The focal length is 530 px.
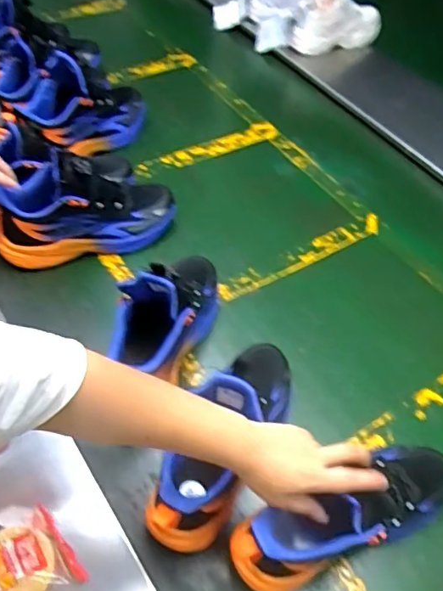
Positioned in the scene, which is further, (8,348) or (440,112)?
(440,112)

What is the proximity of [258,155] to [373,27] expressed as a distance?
1.737 ft

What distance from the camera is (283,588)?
20.24 inches

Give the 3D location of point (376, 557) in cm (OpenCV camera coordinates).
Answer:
(17.7, 29.9, 58.5)

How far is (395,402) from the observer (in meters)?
0.695

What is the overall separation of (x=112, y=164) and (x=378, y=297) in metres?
0.484

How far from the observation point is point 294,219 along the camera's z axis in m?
0.937

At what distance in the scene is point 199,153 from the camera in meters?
1.035

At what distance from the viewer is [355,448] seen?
1.563ft

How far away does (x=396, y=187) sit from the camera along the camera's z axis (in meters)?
1.042

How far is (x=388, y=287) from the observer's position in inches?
32.48

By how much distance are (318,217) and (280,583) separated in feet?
1.974

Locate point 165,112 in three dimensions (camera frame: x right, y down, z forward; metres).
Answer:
(-0.111, -0.362, 1.087)

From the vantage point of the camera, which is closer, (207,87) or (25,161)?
(25,161)

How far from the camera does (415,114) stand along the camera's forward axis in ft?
3.893

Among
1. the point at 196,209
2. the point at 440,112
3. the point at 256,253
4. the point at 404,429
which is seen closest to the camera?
the point at 404,429

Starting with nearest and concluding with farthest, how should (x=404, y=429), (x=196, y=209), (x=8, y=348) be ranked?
(x=8, y=348)
(x=404, y=429)
(x=196, y=209)

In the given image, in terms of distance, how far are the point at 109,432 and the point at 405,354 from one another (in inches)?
19.45

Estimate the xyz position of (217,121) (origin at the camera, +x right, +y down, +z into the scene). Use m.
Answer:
(-0.007, -0.348, 1.097)

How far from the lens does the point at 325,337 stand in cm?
76.2

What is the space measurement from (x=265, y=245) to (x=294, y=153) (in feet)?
0.825

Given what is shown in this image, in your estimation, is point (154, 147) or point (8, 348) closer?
point (8, 348)

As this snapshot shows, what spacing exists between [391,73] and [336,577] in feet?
3.634
